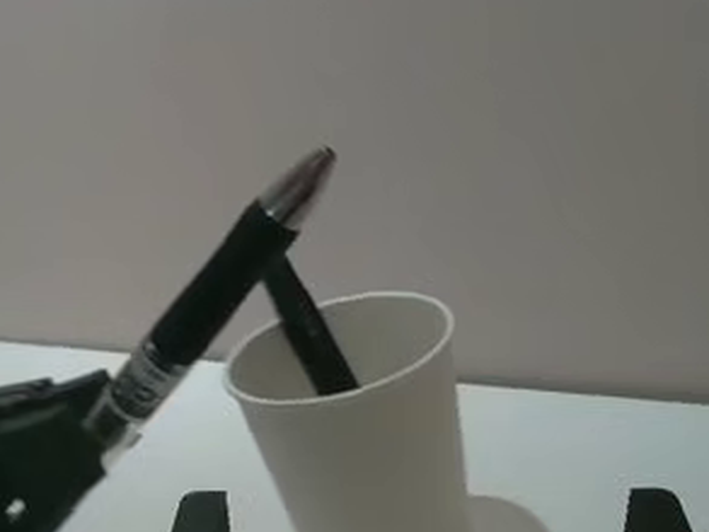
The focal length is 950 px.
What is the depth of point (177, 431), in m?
0.580
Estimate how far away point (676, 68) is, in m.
0.413
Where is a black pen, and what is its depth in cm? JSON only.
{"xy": [269, 226], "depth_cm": 18.2}
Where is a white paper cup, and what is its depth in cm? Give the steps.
Pixel: (366, 460)
Endpoints: (283, 502), (458, 420)
Size in pixels = √((458 - 283)² + (502 - 420)²) = 193 px
True size ≈ 7.1 cm
Distance = focal length × true size / size in pixels = 950 × 7.1 / 193 = 34.9 cm
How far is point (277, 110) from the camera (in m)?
0.543
